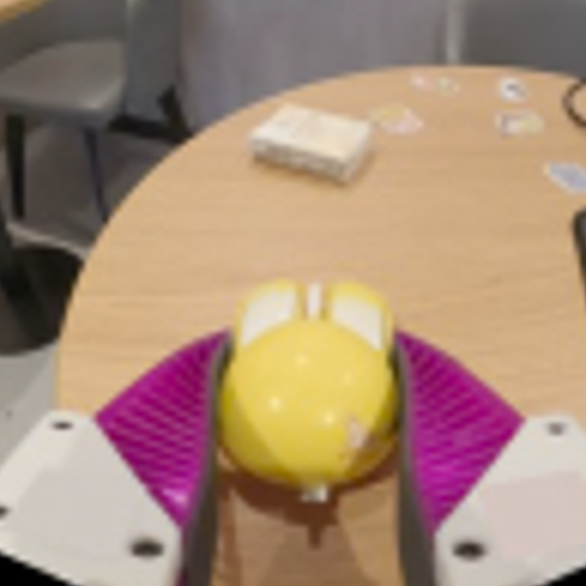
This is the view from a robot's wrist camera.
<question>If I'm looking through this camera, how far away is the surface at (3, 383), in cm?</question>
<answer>It's 113.6 centimeters away.</answer>
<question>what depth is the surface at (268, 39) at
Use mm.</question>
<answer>1451 millimeters, roughly.</answer>
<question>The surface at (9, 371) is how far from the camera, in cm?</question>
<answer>It's about 116.0 centimeters away.</answer>
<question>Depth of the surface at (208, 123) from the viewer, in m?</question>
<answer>1.769 meters, roughly.</answer>
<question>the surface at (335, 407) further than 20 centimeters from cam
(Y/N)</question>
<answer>N</answer>
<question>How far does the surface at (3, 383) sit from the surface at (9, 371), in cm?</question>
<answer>About 3.8 centimeters apart.</answer>
